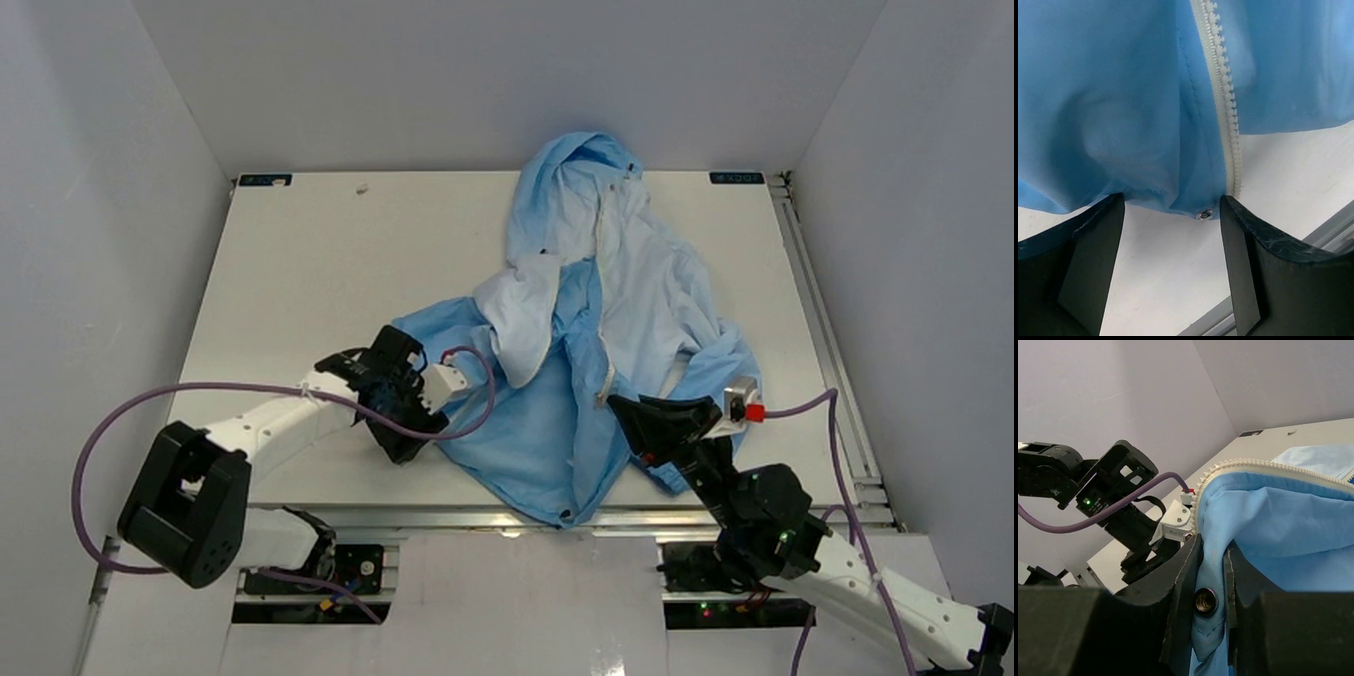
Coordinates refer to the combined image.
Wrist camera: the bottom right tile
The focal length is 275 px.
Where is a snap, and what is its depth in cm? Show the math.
Pixel: (1205, 600)
Endpoints: (1206, 588), (1206, 616)
Size in the image = 616 - 588 = 28 px
Actual size ≈ 1.0 cm
Depth = focal length × actual size / size in the image = 275 × 1.0 / 28 = 9.8 cm
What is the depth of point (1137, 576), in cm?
39.8
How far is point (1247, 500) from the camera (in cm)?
15.0
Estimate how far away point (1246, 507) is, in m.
0.146
